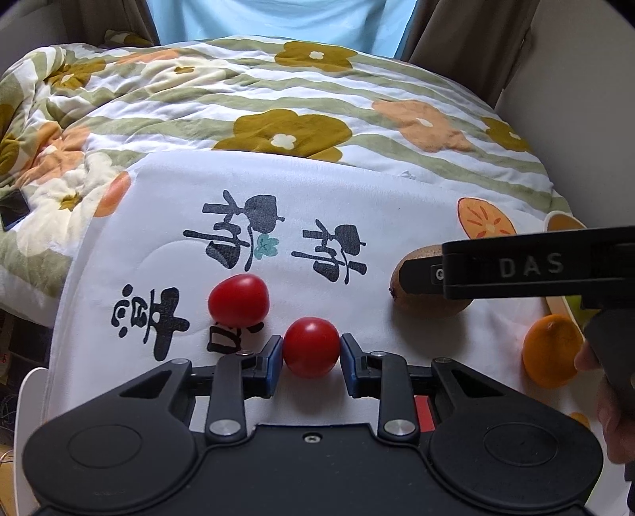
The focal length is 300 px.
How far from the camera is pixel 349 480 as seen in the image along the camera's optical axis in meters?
0.047

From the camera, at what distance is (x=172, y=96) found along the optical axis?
1.976ft

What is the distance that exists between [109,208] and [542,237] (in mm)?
265

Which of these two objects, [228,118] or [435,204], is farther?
[228,118]

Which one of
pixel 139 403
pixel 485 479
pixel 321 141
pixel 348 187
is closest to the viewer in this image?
pixel 485 479

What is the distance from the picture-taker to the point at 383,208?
23.8cm

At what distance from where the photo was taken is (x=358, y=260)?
208 mm

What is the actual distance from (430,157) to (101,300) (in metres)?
0.679

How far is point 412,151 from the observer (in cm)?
59.9

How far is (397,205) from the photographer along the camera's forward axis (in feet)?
0.800

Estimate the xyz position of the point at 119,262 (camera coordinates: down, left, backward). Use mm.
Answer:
(-9, 134, -174)

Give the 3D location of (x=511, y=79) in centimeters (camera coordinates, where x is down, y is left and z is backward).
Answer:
(-91.4, -92.8, -91.0)

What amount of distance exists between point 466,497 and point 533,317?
0.241 meters

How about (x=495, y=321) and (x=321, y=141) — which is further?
(x=321, y=141)

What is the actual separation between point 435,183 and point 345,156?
204 millimetres

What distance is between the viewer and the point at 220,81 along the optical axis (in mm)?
667

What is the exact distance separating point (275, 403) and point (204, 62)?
97.0 cm

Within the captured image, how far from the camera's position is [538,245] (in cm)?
7.5

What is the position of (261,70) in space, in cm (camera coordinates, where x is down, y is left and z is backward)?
(-62.7, 15.6, -73.2)

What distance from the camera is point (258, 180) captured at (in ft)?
0.759

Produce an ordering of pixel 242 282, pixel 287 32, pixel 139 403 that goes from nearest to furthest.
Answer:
pixel 139 403 < pixel 242 282 < pixel 287 32

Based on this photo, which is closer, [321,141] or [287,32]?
[321,141]

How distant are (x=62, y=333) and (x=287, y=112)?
2.048ft
